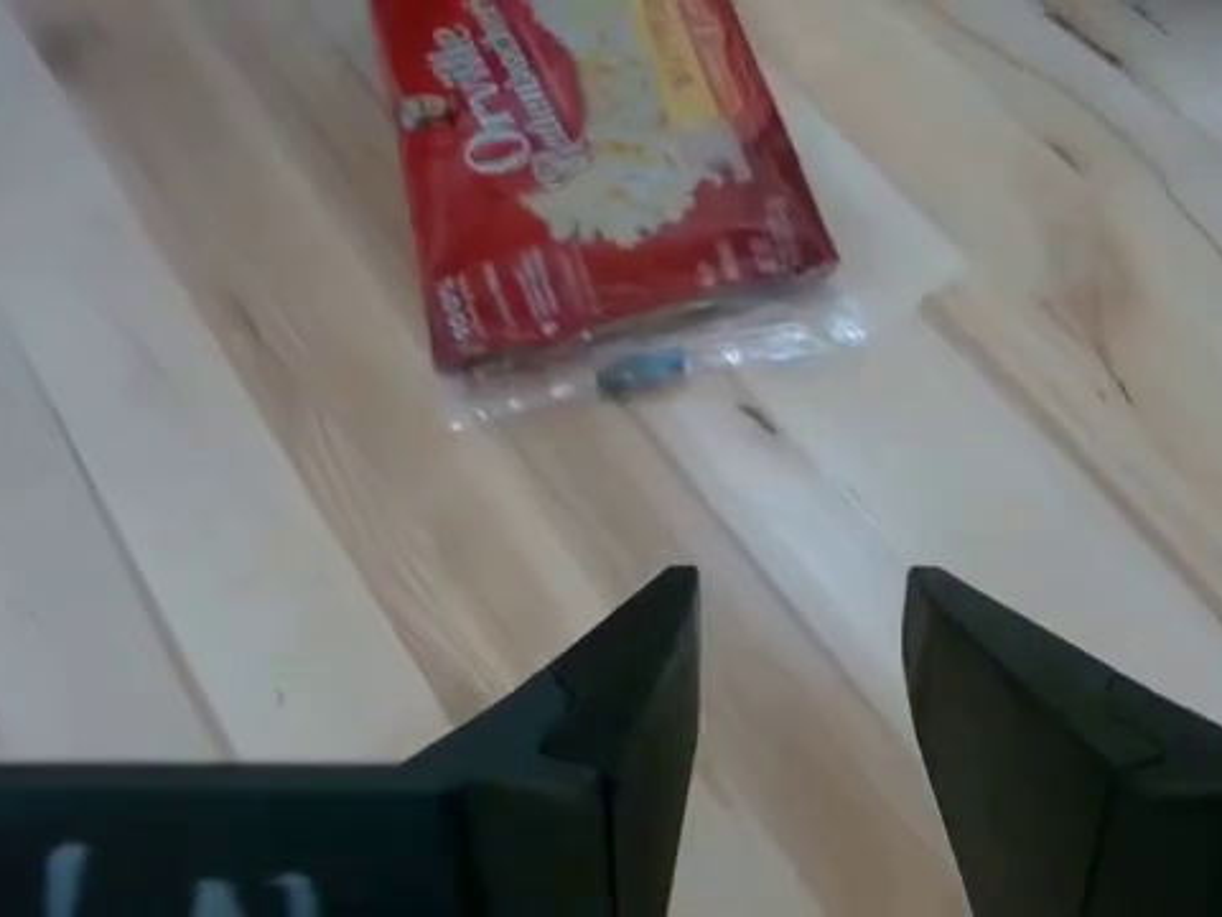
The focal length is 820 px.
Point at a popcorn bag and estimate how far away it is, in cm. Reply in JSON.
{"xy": [607, 187], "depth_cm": 21.4}
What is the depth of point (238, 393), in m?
0.217
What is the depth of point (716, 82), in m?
0.223
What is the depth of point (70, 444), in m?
0.214
